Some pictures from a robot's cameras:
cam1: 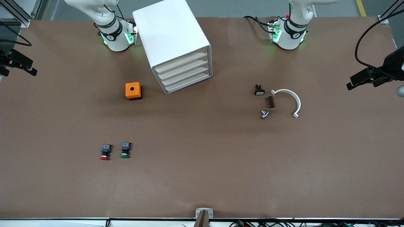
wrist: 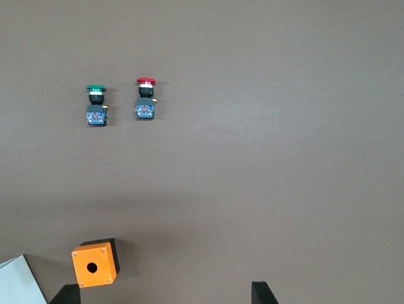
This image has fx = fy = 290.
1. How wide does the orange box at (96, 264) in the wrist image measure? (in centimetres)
8.4 cm
